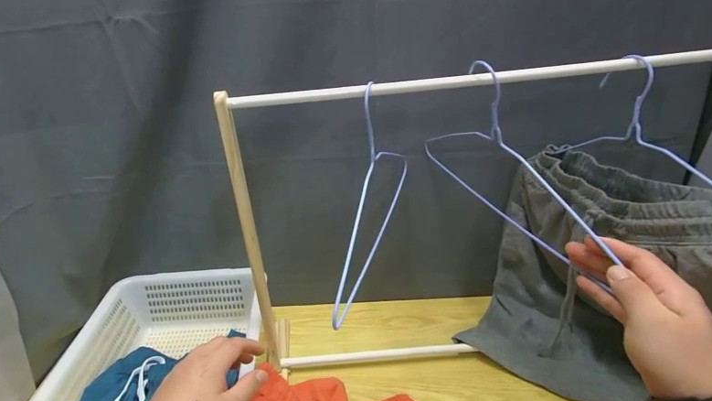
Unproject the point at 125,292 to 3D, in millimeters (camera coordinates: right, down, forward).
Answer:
(-399, 177, 733)

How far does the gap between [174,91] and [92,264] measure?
1.172 feet

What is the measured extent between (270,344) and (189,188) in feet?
1.01

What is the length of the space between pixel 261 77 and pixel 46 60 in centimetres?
29.9

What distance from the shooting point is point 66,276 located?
69.6 cm

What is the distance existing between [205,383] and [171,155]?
0.42 metres

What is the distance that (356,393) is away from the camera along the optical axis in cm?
63.3

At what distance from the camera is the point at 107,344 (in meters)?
0.65

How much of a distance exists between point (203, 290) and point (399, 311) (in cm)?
34.6

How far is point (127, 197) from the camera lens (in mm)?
687

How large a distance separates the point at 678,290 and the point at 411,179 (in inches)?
16.54

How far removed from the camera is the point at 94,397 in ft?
1.82

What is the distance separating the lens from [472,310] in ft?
2.60

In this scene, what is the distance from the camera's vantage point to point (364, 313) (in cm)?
80.3

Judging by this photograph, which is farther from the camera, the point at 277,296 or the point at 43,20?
the point at 277,296

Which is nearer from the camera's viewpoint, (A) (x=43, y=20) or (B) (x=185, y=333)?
(A) (x=43, y=20)

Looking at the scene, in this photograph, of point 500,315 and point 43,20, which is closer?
point 43,20

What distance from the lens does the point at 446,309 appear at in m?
0.80

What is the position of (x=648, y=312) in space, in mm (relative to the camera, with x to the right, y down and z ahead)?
(212, 91, 360)

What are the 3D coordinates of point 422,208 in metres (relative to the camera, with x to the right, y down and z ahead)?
(0.108, 0.014, 0.765)

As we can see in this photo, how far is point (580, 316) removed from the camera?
71.5 centimetres
